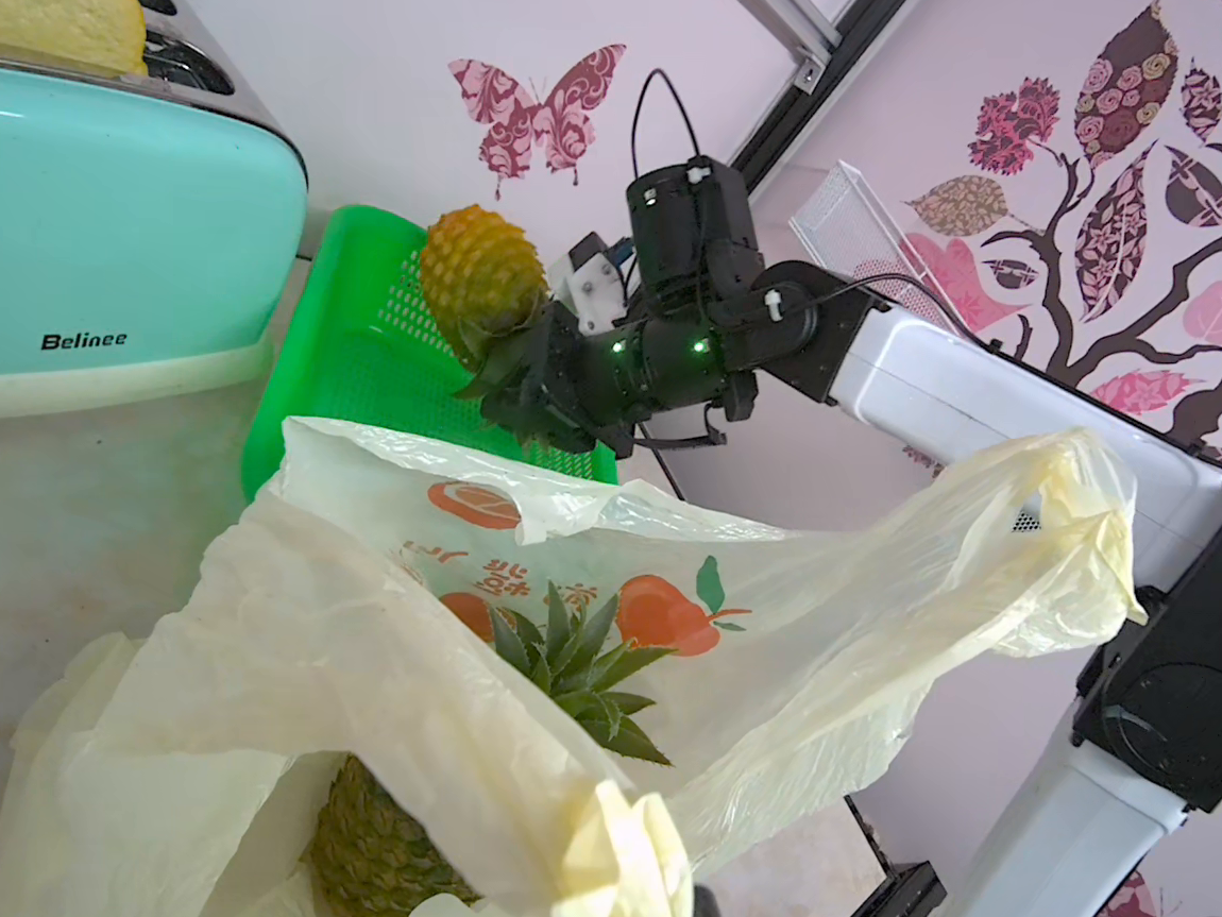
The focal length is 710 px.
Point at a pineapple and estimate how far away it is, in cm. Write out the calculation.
Pixel: (482, 268)
Edge pixels: (434, 317), (523, 234)
Size in the image = sqrt((523 - 434)^2 + (317 - 234)^2) = 122 px
True size: about 9.0 cm
Distance from the camera = focal length * true size / size in the image = 710 * 9.0 / 122 = 52.4 cm
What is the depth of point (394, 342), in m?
0.667
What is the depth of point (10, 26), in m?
0.319
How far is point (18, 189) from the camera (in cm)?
32.8
